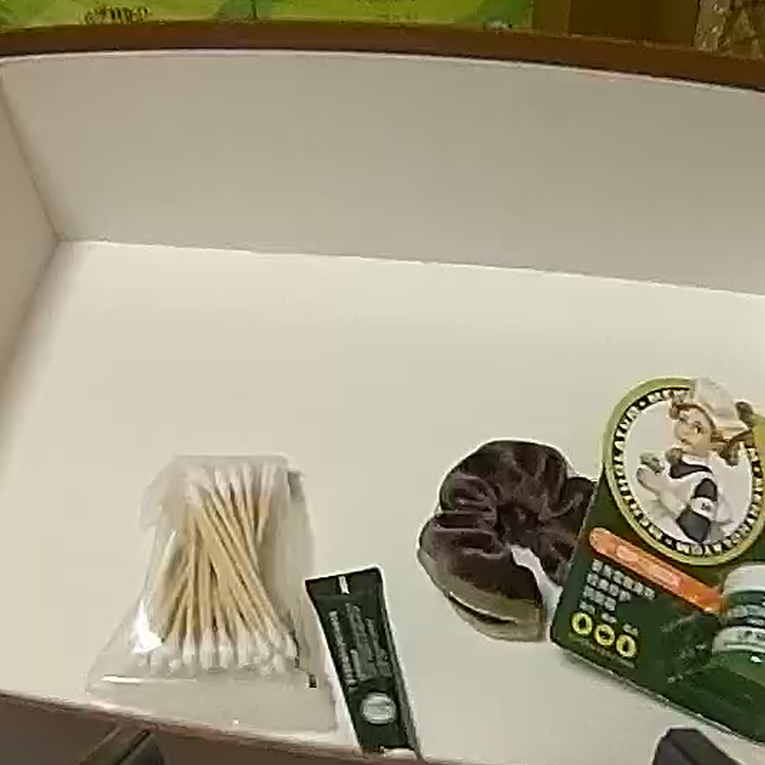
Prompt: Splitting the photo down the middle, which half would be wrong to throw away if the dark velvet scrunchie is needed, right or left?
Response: Right.

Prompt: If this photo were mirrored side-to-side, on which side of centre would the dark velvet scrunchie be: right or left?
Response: Left.

